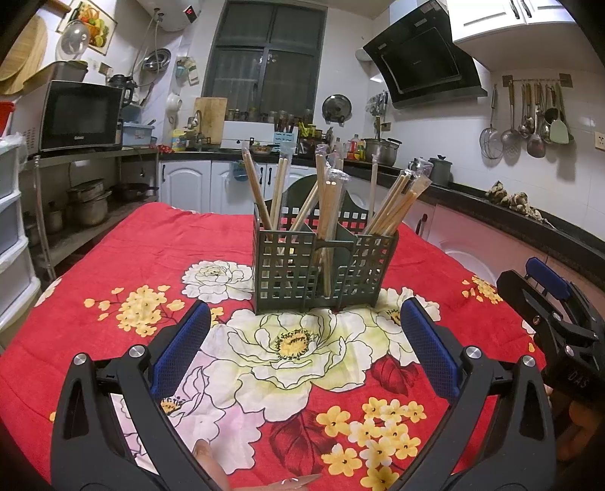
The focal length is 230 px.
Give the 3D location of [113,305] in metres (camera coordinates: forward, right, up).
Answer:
(0.214, -0.239, -0.082)

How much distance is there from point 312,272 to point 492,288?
39.7 centimetres

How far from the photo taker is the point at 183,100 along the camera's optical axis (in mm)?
1738

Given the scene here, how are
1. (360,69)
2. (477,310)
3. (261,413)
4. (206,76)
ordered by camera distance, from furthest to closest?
(360,69)
(206,76)
(477,310)
(261,413)

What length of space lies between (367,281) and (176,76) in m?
2.332

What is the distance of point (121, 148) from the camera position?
926mm

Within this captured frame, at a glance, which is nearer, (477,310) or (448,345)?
(448,345)

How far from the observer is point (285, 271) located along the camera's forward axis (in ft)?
0.862

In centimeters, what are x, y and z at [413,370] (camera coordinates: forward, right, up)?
(19.6, 11.6, -13.6)

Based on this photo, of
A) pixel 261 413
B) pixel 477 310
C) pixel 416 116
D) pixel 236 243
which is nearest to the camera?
pixel 261 413

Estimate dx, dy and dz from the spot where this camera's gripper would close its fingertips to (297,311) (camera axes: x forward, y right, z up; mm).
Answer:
(151, -6, -54)

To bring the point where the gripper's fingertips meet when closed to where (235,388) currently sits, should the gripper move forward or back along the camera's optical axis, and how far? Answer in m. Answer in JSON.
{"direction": "forward", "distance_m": 0.031}

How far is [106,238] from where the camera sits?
0.364 metres

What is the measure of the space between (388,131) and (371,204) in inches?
71.17

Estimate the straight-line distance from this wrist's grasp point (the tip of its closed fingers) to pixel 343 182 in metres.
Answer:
0.112

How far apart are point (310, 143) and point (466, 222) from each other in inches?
72.08

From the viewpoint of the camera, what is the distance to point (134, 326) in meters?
0.197

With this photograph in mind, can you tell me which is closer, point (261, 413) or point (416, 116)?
point (261, 413)

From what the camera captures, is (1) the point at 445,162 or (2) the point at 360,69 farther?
(2) the point at 360,69

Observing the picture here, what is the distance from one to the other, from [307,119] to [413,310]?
2.336 meters

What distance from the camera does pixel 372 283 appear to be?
1.003 feet

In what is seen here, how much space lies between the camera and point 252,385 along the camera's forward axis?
169 mm

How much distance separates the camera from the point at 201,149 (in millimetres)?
1854

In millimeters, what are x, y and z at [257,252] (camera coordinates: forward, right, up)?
(244, -47, -13)

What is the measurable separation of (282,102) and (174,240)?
2158mm

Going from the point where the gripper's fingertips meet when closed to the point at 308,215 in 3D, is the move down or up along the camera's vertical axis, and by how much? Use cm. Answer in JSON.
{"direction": "up", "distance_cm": 6.7}

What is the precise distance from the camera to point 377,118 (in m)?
1.202
